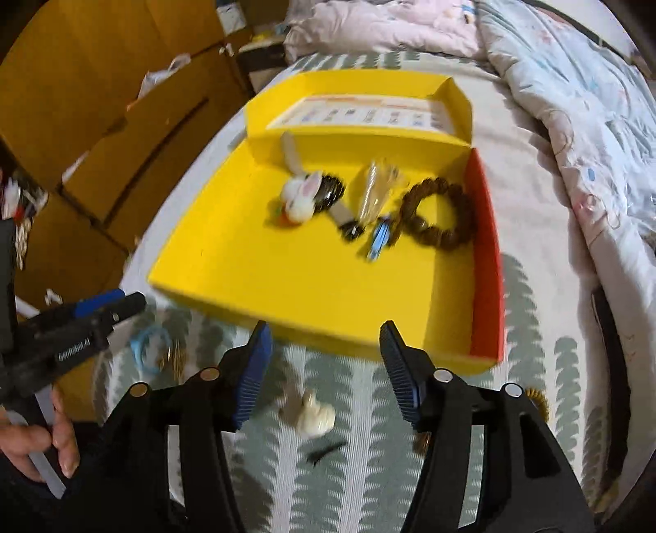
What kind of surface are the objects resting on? A bed with patterned fabric
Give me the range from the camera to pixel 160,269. Approximately 9.5 in.
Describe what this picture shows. Black gripper jaws with blue tips face an open yellow box holding bracelets and small trinkets, with a few more small items lying on the patterned fabric around it.
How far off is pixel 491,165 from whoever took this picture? Around 11.5 in.
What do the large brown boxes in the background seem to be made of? They seem to be made of cardboard.
